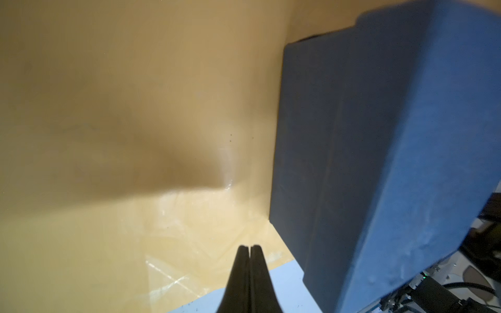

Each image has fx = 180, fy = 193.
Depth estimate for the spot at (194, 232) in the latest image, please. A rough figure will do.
The spot at (194, 232) in the latest image is at a depth of 13 cm.
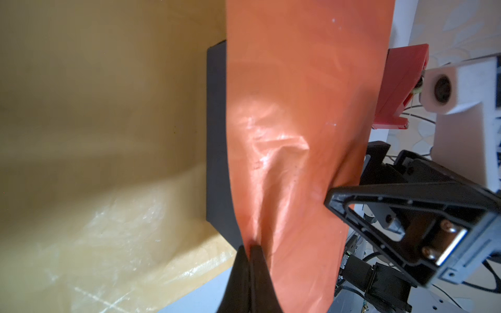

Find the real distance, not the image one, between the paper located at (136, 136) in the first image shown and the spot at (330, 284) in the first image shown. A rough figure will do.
The real-world distance between the paper located at (136, 136) in the first image shown and the spot at (330, 284) in the first image shown is approximately 13 cm.
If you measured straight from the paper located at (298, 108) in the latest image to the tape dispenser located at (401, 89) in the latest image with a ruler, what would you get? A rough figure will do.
The paper located at (298, 108) in the latest image and the tape dispenser located at (401, 89) in the latest image are 41 cm apart.
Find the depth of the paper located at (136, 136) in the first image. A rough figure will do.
From where the picture was taken, the paper located at (136, 136) in the first image is about 9 cm away.
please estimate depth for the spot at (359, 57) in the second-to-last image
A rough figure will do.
The image puts the spot at (359, 57) in the second-to-last image at a depth of 6 cm.
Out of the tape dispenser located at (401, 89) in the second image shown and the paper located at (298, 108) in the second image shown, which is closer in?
Of the tape dispenser located at (401, 89) in the second image shown and the paper located at (298, 108) in the second image shown, the shallower in depth is the paper.
